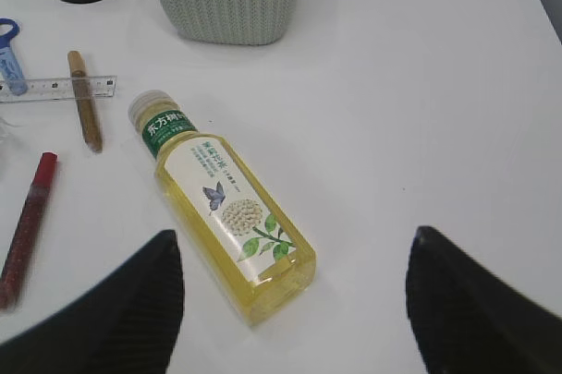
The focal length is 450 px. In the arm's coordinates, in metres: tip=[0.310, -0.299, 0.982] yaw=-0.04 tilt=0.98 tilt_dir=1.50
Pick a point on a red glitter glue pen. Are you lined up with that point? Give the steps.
Red glitter glue pen: at (28, 228)
Where the gripper would land, going straight down: (272, 356)
Offset right in the image ≈ -0.187 m
Offset up in the image ≈ 0.093 m
Image right, in the arm's axes = (cos(yaw), sin(yaw)) = (cos(-0.04), sin(-0.04)) = (0.999, -0.040)
Image up, in the arm's axes = (-sin(yaw), cos(yaw)) = (0.040, 0.999)
Move = offset right × image right + offset up × image up = -0.187 × (0.999, -0.040) + 0.093 × (0.040, 0.999) = (-0.183, 0.100) m
New position = tip + move = (0.310, -0.299) + (-0.183, 0.100) = (0.127, -0.199) m
Length of the move = √((-0.183)² + 0.100²) = 0.209 m
Lined up (within 0.02 m)? 0.209 ≥ 0.02, so no
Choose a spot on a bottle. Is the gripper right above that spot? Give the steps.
Bottle: at (262, 259)
Where the gripper would land, going straight down: (272, 356)
Offset right in the image ≈ -0.008 m
Offset up in the image ≈ 0.048 m
Image right, in the arm's axes = (cos(yaw), sin(yaw)) = (cos(-0.04), sin(-0.04)) = (0.999, -0.040)
Image up, in the arm's axes = (-sin(yaw), cos(yaw)) = (0.040, 0.999)
Move = offset right × image right + offset up × image up = -0.008 × (0.999, -0.040) + 0.048 × (0.040, 0.999) = (-0.006, 0.048) m
New position = tip + move = (0.310, -0.299) + (-0.006, 0.048) = (0.304, -0.251) m
Length of the move = √((-0.006)² + 0.048²) = 0.048 m
Lined up (within 0.02 m)? 0.048 ≥ 0.02, so no
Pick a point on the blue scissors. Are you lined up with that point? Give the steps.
Blue scissors: at (11, 70)
Where the gripper would land, going straight down: (272, 356)
Offset right in the image ≈ -0.260 m
Offset up in the image ≈ 0.265 m
Image right, in the arm's axes = (cos(yaw), sin(yaw)) = (cos(-0.04), sin(-0.04)) = (0.999, -0.040)
Image up, in the arm's axes = (-sin(yaw), cos(yaw)) = (0.040, 0.999)
Move = offset right × image right + offset up × image up = -0.260 × (0.999, -0.040) + 0.265 × (0.040, 0.999) = (-0.249, 0.275) m
New position = tip + move = (0.310, -0.299) + (-0.249, 0.275) = (0.061, -0.024) m
Length of the move = √((-0.249)² + 0.275²) = 0.371 m
Lined up (within 0.02 m)? 0.371 ≥ 0.02, so no
